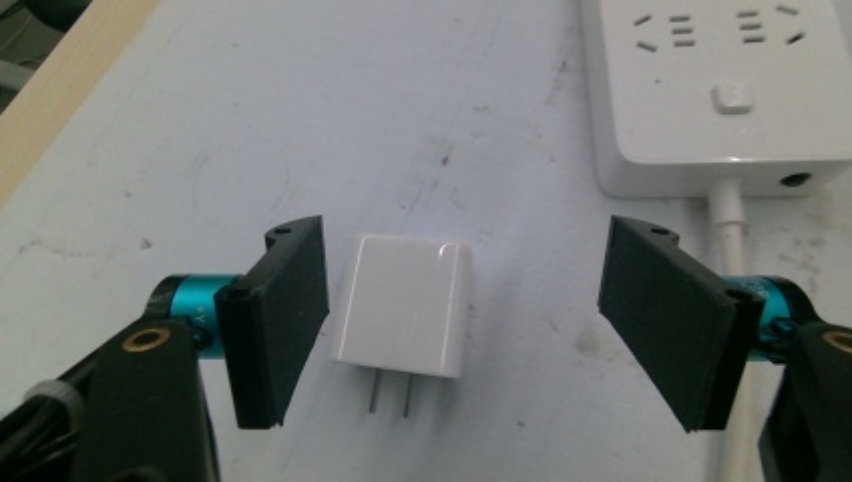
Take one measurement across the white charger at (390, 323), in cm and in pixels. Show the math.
True size ≈ 4.6 cm
Edges: (336, 318), (463, 332)
Size in the image = √((463 − 336)² + (332 − 318)²) = 128 px
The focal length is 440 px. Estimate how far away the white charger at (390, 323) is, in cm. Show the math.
Distance from the camera = focal length × true size / size in the image = 440 × 4.6 / 128 = 15.8 cm
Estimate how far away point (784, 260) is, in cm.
17.0
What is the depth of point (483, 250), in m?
0.19
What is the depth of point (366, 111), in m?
0.22
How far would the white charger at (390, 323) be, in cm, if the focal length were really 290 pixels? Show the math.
Distance from the camera = focal length × true size / size in the image = 290 × 4.6 / 128 = 10.4 cm
